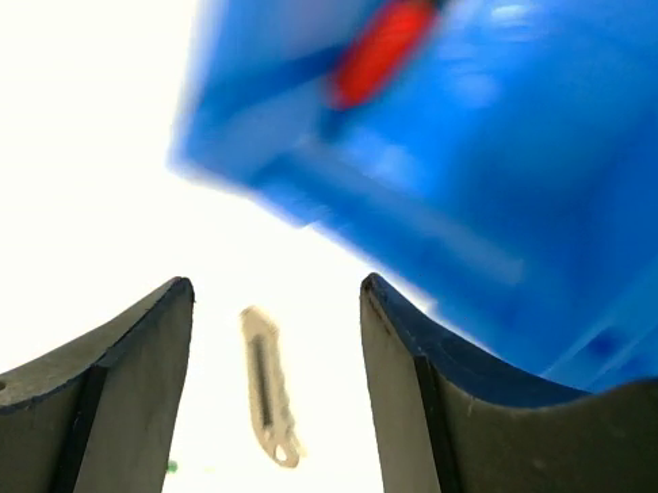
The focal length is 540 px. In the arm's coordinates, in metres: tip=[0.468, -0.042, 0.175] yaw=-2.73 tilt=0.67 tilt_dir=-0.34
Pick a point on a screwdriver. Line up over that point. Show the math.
Screwdriver: pixel (397, 27)
Going straight down, the gripper lands at: (427, 148)
Error right in the picture ~ -0.011 m
Error up in the picture ~ 0.056 m
Picture right, in the arm's axes = (cos(yaw), sin(yaw)) = (cos(-2.73), sin(-2.73)) = (-0.916, -0.400)
Picture up, in the arm's axes = (-sin(yaw), cos(yaw)) = (0.400, -0.916)
Move = error right * picture right + error up * picture up = -0.011 * (-0.916, -0.400) + 0.056 * (0.400, -0.916) = (0.032, -0.047) m
New position = tip + move = (0.468, -0.042) + (0.032, -0.047) = (0.500, -0.089) m
Length of the move = sqrt(0.032**2 + (-0.047)**2) = 0.057 m
Lined up to begin with (within 0.02 m)? 0.057 >= 0.02, so no
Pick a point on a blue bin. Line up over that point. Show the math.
Blue bin: pixel (532, 174)
Going straight down, the gripper lands at: (427, 148)
Error right in the picture ~ 0.048 m
Error up in the picture ~ -0.006 m
Picture right, in the arm's axes = (cos(yaw), sin(yaw)) = (cos(-2.73), sin(-2.73)) = (-0.916, -0.400)
Picture up, in the arm's axes = (-sin(yaw), cos(yaw)) = (0.400, -0.916)
Move = error right * picture right + error up * picture up = 0.048 * (-0.916, -0.400) + (-0.006) * (0.400, -0.916) = (-0.046, -0.014) m
New position = tip + move = (0.468, -0.042) + (-0.046, -0.014) = (0.422, -0.056) m
Length of the move = sqrt((-0.046)**2 + (-0.014)**2) = 0.048 m
Lined up to begin with (within 0.02 m)? 0.048 >= 0.02, so no
